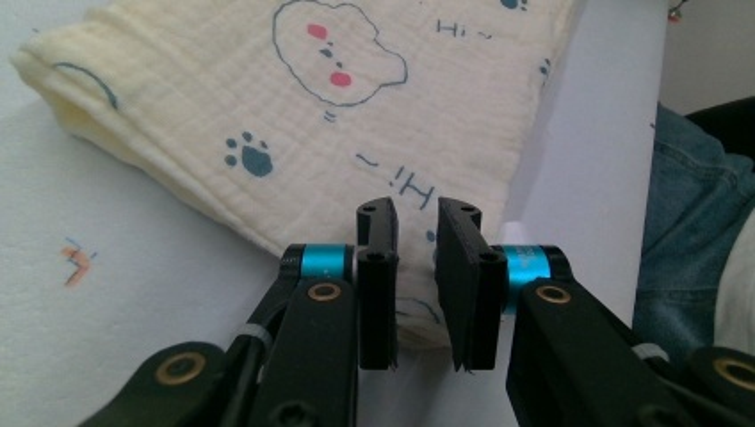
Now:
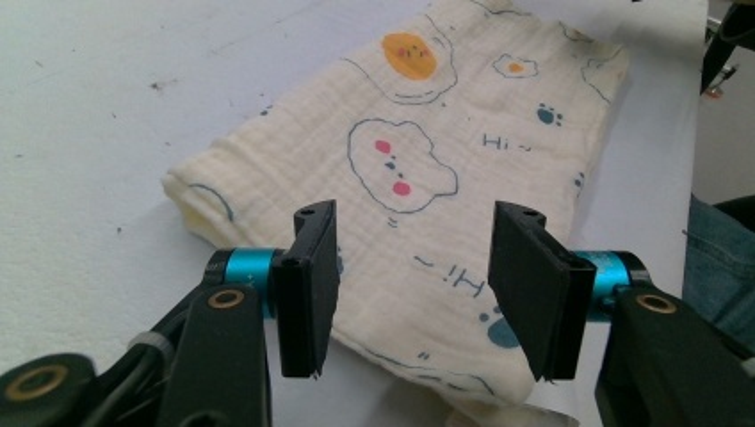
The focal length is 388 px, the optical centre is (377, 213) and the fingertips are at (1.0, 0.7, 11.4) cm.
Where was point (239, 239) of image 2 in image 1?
[130, 132]
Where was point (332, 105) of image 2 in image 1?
out of view
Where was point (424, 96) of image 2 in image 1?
out of view
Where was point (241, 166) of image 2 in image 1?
[126, 42]
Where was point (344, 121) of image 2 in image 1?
[268, 1]
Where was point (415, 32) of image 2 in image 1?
out of view
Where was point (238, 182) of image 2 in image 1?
[122, 61]
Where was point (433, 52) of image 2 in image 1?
out of view
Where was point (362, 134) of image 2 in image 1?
[291, 16]
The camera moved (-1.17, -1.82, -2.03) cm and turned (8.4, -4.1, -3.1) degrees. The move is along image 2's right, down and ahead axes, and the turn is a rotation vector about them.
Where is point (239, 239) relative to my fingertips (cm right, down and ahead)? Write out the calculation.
In image 1: (130, 132)
Lens distortion: small
Without the rotation = (130, 132) rotated by (-8.4, 4.1, 3.1) degrees = (175, 180)
Parallax in x = 175 - 239 = -64 px
Pixels from centre = 175 - 377 = -202 px
Depth = (focal length * move right - pixels from centre * move ahead) / parallax = (388 * (-1.17) - (-202) * (-2.03)) / (-64) = (-453.96 - 410.06) / (-64) = -864.02 / (-64) = 13.5 cm
Right of the camera = (x - centre x) * depth / focal length = (239 - 377) * 13.5 / 388 = -4.8 cm
Down from the camera = (y - centre y) * depth / focal length = (239 - 213) * 13.5 / 388 = 0.9 cm
Offset = (right, down, depth) - fingertips = (-4.8, 0.9, 13.5) - (1.0, 0.7, 11.4) = (-5.8, 0.2, 2.1) cm
Between the fingers? no
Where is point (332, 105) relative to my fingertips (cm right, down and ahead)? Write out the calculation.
In image 1: out of view, so can't triangulate
Estimated depth ~ 17.9 cm
Right of the camera = (x - centre x) * depth / focal length = (332 - 377) * 17.9 / 388 = -2.1 cm
Down from the camera = (y - centre y) * depth / focal length = (105 - 213) * 17.9 / 388 = -5.0 cm
Offset = (right, down, depth) - fingertips = (-2.1, -5.0, 17.9) - (1.0, 0.7, 11.4) = (-3.1, -5.7, 6.5) cm
Between the fingers? no
